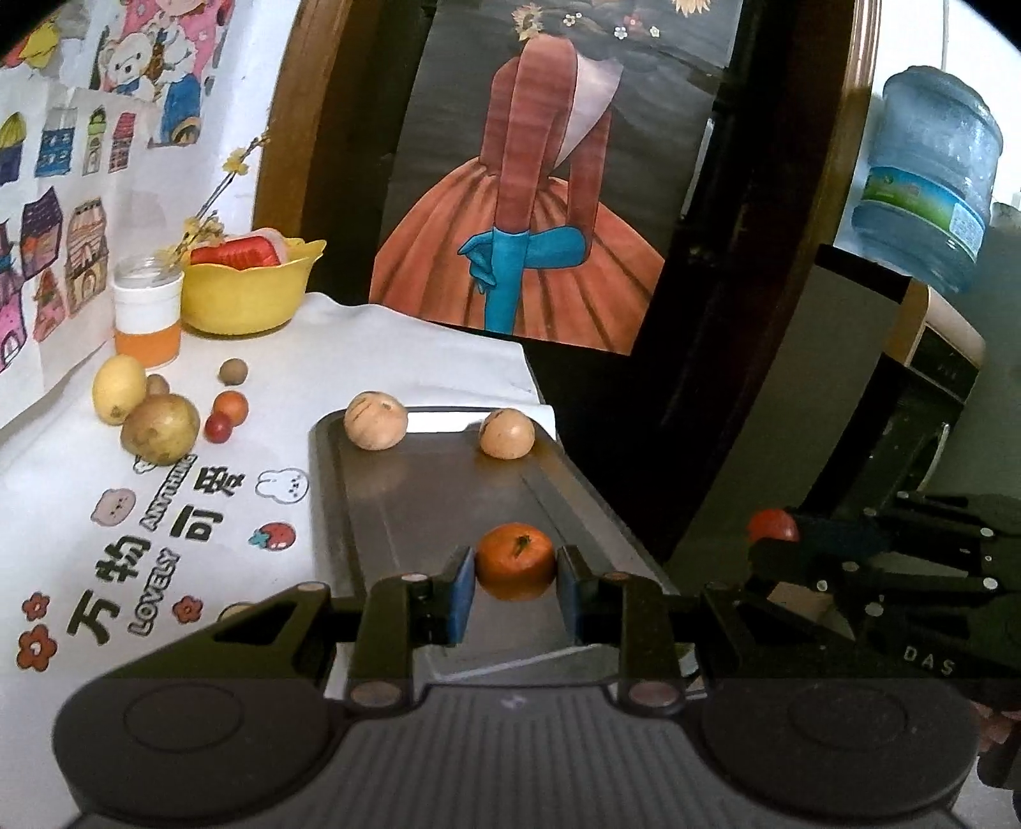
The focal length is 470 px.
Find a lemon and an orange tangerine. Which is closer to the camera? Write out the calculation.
Lemon: at (118, 389), depth ≈ 28.4 cm
Orange tangerine: at (515, 560), depth ≈ 13.7 cm
Comparison: 13.7 < 28.4
Closer: orange tangerine
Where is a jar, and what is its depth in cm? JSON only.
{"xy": [147, 313], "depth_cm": 35.0}
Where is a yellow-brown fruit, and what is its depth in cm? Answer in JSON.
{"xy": [159, 429], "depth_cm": 26.4}
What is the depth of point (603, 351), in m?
1.056
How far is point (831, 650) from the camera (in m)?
0.062
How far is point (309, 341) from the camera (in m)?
0.527
